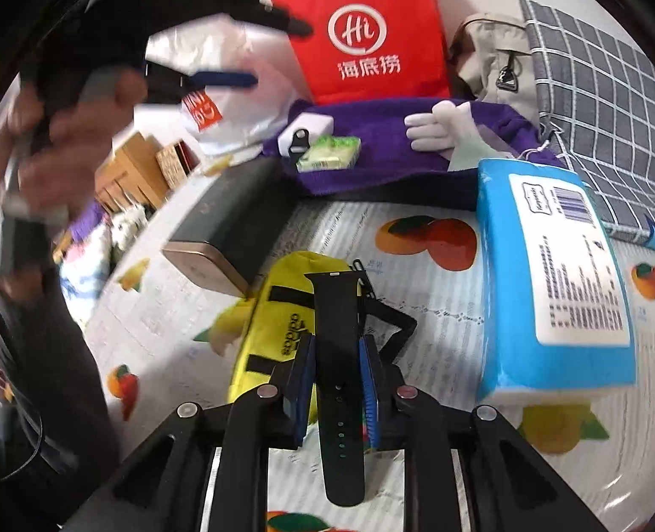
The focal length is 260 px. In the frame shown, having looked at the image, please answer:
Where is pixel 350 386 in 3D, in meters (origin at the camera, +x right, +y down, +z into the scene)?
(0.010, 0.053, 0.107)

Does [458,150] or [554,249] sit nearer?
[554,249]

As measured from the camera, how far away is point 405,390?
76 mm

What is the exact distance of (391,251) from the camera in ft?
0.667

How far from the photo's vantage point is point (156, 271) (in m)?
0.301

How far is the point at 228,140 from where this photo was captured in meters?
0.427

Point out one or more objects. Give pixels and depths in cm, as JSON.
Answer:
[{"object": "yellow pouch", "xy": [281, 318], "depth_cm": 15.5}, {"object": "black watch strap", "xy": [338, 369], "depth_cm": 11.1}, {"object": "cloth", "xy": [396, 156], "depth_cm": 27.6}, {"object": "dark box", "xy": [234, 228], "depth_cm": 19.7}, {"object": "blue tissue pack", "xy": [553, 284], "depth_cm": 8.8}]

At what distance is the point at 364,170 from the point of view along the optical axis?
219mm

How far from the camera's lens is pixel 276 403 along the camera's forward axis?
0.073 meters

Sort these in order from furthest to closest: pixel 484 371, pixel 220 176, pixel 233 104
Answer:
pixel 233 104 → pixel 220 176 → pixel 484 371

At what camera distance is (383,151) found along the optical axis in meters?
0.290

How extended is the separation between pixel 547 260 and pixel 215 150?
0.560m

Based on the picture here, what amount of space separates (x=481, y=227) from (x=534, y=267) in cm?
7.6

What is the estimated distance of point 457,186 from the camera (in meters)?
0.186

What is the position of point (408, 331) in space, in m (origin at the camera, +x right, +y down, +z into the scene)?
(0.052, 0.042, 0.159)

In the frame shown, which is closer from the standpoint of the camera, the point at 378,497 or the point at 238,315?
the point at 378,497

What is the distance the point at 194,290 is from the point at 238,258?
8.8cm

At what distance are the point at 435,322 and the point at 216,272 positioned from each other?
6.52 inches
